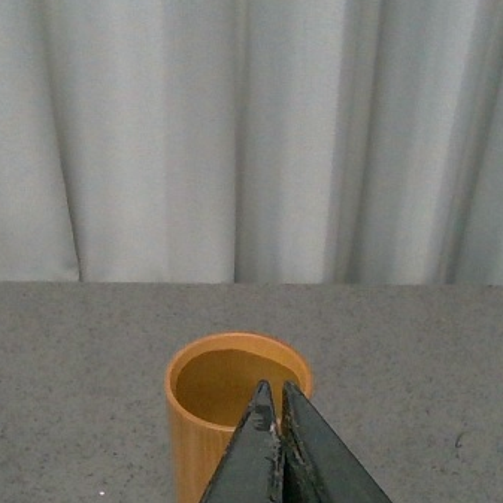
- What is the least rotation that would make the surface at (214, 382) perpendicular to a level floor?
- 2 degrees
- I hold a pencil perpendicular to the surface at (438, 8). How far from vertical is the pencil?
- 90 degrees
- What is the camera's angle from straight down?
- 60 degrees
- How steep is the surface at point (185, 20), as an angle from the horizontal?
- 90 degrees
